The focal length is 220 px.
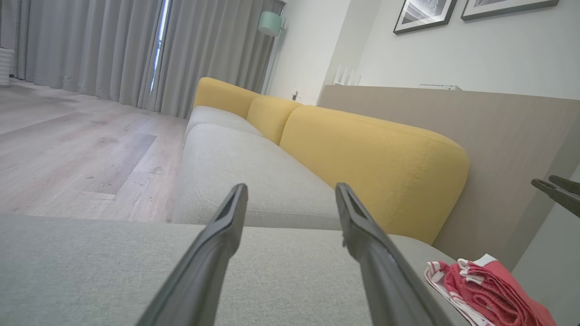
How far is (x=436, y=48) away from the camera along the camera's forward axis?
130.1 cm

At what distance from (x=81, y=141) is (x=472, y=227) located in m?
2.148

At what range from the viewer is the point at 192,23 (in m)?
2.919

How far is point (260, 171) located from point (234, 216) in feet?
2.181

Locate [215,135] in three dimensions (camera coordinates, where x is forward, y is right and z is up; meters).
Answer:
(1.103, -0.372, 0.186)

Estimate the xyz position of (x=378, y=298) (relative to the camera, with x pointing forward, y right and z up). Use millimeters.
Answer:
(62, 25, -36)

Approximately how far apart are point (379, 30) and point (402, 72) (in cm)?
53.2

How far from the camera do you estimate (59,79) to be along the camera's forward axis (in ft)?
8.422

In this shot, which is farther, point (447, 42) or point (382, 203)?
point (447, 42)

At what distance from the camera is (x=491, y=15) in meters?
1.040

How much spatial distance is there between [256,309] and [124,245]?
0.181m

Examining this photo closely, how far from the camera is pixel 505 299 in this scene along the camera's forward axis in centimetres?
30.0

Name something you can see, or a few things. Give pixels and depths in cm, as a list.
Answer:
- yellow backrest (372, 149): 84.3 cm
- garment (489, 290): 32.2 cm
- beige wooden panel (498, 135): 75.3 cm

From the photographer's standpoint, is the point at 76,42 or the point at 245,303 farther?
the point at 76,42

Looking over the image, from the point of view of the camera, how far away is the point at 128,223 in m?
0.328

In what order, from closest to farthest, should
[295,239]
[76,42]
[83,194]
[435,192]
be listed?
[295,239]
[435,192]
[83,194]
[76,42]

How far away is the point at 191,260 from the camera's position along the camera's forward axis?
0.066 m

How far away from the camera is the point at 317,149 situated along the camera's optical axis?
118.0cm
